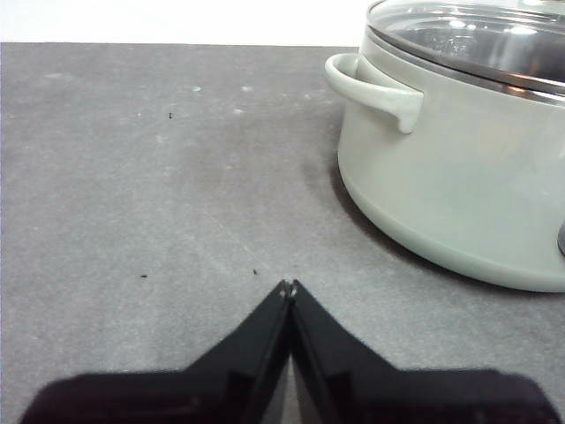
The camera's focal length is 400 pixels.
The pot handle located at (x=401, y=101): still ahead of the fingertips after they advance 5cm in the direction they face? yes
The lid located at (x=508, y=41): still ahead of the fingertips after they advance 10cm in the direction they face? yes
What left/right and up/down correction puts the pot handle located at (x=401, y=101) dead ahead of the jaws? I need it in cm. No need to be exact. 6 right / 5 up
